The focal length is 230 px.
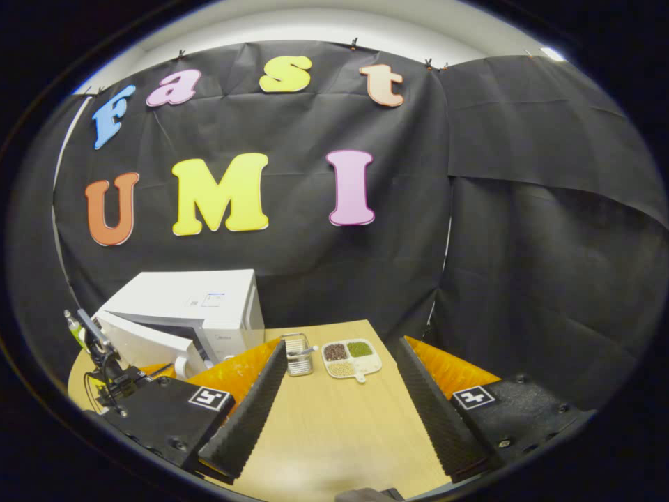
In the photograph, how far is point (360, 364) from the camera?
547mm

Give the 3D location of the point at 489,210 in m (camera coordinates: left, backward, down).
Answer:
(-0.567, -0.664, -0.174)

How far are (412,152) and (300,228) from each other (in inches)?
21.89

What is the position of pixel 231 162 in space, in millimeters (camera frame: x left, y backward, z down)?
(355, -660, -352)

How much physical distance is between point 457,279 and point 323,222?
0.622 m

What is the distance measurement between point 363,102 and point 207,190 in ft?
2.266

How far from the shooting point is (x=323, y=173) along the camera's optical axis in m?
0.736

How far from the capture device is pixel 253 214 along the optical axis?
727 millimetres

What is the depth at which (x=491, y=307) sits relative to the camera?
2.204 ft

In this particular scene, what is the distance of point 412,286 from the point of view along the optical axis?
92.6 cm

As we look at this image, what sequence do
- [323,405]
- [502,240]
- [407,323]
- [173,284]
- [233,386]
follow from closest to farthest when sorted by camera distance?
[233,386], [323,405], [173,284], [502,240], [407,323]

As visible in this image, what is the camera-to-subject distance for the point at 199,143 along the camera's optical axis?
0.604m

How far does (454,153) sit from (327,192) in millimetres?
574

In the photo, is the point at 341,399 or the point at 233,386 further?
the point at 341,399

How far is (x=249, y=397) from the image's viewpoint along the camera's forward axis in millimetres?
71

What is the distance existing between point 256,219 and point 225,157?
28.6cm

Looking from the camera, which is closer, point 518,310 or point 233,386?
point 233,386

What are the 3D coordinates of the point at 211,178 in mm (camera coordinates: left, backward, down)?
(427, -657, -292)

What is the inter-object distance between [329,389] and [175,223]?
2.580 feet

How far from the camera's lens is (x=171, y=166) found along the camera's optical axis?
23.66 inches

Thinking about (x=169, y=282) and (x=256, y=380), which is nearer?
(x=256, y=380)

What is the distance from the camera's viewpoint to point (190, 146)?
0.597 metres

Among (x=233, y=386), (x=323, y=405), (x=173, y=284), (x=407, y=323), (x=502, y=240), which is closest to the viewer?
(x=233, y=386)
